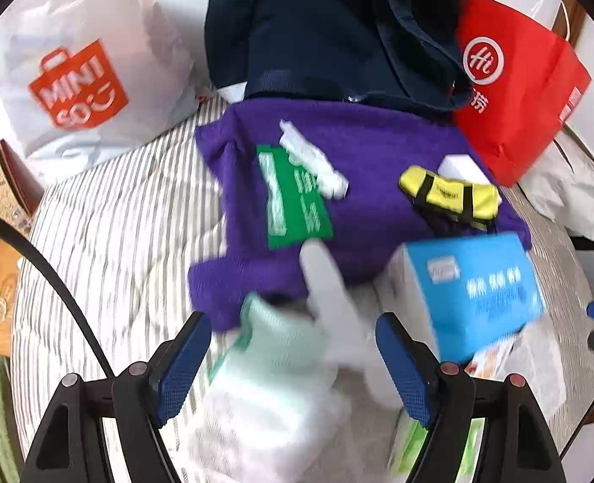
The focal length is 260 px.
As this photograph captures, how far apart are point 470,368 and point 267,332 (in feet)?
0.49

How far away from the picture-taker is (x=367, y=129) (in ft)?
1.01

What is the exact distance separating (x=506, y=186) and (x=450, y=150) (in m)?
0.14

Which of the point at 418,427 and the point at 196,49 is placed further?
the point at 196,49

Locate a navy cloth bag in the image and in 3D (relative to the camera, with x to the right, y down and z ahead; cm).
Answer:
(318, 25), at (3.0, -28.9, 25.8)

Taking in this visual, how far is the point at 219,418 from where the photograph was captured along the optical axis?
14.0 centimetres

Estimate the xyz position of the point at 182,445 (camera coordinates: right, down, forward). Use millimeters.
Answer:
(-77, 137, 123)

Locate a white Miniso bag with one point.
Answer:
(82, 80)

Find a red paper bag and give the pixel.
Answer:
[517,93]

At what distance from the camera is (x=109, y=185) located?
22.7 centimetres

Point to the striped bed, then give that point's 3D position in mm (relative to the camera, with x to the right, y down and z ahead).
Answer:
(120, 224), at (-168, -17, 206)

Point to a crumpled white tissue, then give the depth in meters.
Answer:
(312, 160), 0.234 meters

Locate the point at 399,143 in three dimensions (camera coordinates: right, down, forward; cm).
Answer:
(13.7, -13.2, 31.3)

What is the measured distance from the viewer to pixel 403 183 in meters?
0.24

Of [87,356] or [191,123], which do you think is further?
[191,123]

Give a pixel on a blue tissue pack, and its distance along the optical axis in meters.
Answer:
(471, 288), 0.148 meters

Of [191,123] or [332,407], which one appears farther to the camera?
[191,123]

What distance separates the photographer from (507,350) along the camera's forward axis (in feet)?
0.49

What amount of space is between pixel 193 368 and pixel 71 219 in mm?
242

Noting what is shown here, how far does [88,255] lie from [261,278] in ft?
0.57

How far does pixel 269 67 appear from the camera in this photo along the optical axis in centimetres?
27.1

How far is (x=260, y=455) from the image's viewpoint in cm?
12.8

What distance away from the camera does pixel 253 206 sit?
0.21 metres
